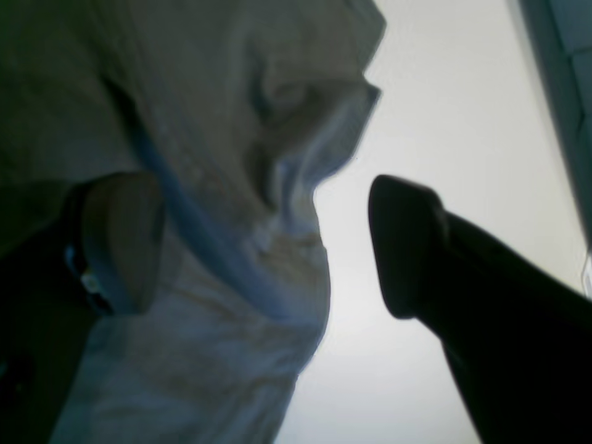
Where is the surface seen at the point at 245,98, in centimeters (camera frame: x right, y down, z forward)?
(-2.4, -5.9, 16.1)

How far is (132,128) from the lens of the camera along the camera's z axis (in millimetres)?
127

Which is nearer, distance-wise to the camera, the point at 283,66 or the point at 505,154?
the point at 283,66

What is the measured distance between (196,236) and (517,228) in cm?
38.1

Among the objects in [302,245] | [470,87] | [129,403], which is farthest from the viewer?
[470,87]

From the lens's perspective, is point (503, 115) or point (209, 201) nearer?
point (209, 201)

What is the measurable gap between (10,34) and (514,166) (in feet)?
1.423

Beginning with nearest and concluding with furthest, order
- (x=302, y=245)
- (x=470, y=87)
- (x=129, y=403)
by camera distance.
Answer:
1. (x=129, y=403)
2. (x=302, y=245)
3. (x=470, y=87)

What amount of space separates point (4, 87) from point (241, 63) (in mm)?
96

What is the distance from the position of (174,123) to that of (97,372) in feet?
0.341

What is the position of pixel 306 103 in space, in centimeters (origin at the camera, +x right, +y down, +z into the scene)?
(0.5, -6.3, 18.2)

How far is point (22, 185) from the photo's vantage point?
104mm

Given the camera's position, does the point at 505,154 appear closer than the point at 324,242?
No

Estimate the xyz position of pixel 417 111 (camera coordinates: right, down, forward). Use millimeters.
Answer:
(88, -81, 260)

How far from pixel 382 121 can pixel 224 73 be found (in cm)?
11.9

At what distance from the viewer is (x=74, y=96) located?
0.372 ft

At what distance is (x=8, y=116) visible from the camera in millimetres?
101

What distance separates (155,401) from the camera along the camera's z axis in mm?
135

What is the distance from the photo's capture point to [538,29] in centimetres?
42.0

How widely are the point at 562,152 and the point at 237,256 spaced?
527mm

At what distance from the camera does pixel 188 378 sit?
0.474ft

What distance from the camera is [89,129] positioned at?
0.384 ft

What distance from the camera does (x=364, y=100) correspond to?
8.27 inches
